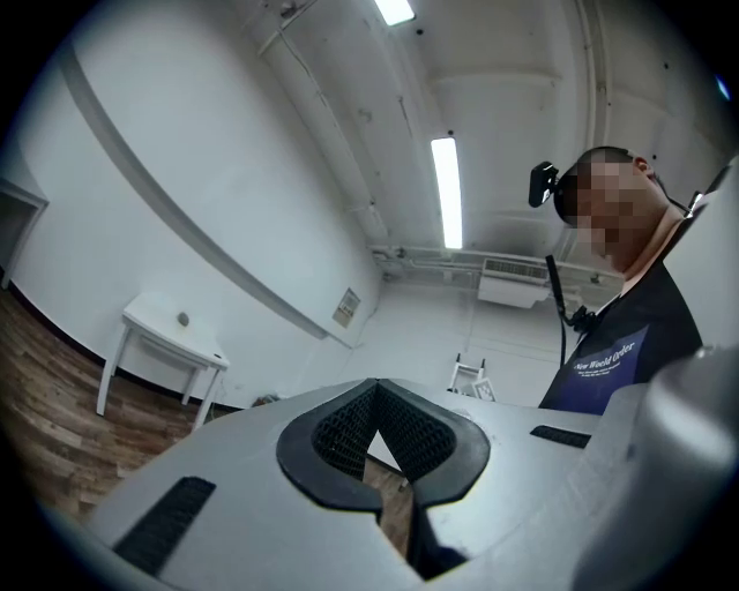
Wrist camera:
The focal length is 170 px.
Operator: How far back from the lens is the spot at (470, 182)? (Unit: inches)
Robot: 72.5 in
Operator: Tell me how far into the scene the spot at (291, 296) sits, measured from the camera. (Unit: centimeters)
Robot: 206.0 cm
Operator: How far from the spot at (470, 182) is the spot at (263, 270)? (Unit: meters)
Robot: 2.712 m
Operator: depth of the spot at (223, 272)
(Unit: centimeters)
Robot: 149.4 cm
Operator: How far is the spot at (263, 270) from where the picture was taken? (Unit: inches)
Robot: 67.5 in
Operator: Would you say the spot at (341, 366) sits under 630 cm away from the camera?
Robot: yes
